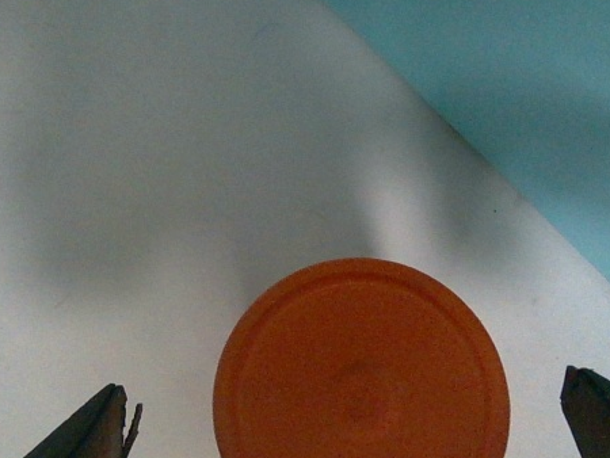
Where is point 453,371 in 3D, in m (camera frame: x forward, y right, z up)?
(0.085, 0.023, -0.023)

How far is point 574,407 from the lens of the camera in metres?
0.098

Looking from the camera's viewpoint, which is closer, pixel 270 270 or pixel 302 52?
pixel 270 270

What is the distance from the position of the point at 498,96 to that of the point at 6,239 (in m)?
0.153

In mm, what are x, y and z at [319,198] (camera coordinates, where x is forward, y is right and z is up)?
(176, 4, 10)

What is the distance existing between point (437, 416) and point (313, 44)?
5.63 inches

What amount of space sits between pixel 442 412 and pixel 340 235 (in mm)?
94

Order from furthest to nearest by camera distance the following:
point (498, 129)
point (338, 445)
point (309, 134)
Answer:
point (309, 134)
point (498, 129)
point (338, 445)

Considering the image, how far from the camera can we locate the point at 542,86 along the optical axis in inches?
5.30

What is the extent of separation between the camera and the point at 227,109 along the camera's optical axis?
0.599ft

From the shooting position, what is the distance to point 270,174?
17.7 centimetres

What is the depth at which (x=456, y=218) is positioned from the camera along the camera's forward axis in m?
0.176

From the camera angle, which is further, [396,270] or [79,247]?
[79,247]

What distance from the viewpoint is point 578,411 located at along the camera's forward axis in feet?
0.316

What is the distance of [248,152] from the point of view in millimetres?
179

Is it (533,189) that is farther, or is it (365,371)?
(533,189)

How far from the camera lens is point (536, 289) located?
17.1 centimetres

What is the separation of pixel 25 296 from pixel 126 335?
0.115 feet

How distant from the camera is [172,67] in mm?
186

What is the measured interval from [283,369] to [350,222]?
94mm

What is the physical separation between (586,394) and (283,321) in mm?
54

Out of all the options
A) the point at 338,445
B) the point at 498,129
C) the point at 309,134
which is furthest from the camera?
the point at 309,134

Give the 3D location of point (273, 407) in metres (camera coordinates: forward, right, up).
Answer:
(0.083, -0.005, -0.028)
